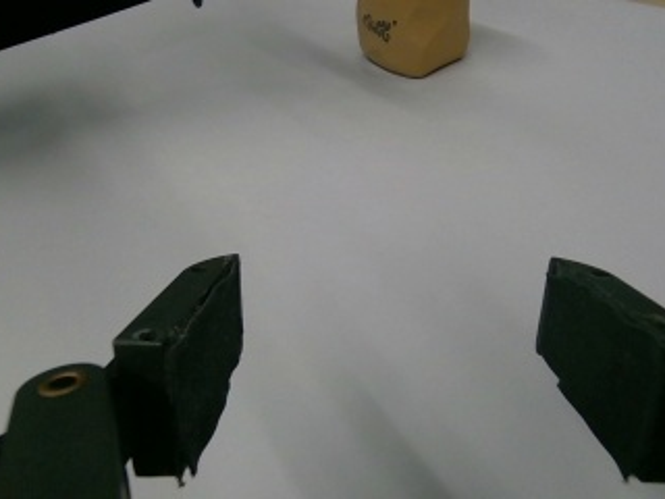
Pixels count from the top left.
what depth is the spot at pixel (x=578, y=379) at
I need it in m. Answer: 0.086 m
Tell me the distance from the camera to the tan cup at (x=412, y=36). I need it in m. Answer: 0.298 m
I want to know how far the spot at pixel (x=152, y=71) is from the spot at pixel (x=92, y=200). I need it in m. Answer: 0.173 m
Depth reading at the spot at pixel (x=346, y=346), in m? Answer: 0.185 m
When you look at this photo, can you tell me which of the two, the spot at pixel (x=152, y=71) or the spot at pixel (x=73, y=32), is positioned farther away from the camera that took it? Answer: the spot at pixel (x=73, y=32)
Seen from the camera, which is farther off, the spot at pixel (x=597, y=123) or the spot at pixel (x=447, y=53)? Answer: the spot at pixel (x=447, y=53)
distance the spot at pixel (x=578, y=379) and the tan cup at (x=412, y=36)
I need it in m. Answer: 0.270 m
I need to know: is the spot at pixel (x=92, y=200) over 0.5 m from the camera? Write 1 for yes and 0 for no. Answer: 0
